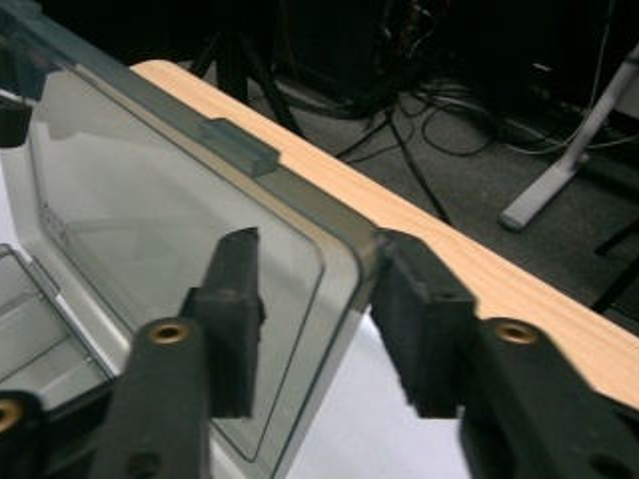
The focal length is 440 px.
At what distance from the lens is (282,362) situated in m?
0.125

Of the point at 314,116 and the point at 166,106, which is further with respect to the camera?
the point at 314,116

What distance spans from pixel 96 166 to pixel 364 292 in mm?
136

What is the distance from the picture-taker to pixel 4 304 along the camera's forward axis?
0.238m

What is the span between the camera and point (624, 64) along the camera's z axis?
1.220m

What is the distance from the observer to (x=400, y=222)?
362 mm

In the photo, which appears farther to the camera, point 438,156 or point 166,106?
point 438,156

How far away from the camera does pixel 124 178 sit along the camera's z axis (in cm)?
16.4

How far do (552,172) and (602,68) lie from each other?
35.2cm

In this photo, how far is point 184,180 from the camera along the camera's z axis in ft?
0.441

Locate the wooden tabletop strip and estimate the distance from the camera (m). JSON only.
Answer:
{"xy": [496, 278], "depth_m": 0.332}

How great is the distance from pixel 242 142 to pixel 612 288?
99.4 cm

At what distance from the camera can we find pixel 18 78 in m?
0.178

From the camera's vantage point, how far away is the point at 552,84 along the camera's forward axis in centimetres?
168.3

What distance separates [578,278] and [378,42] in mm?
931

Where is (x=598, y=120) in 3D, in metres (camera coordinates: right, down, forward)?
(0.807, -0.347, 1.333)

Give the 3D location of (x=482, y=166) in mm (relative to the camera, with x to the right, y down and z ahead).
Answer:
(540, -244, 1503)

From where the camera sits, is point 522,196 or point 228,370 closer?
point 228,370
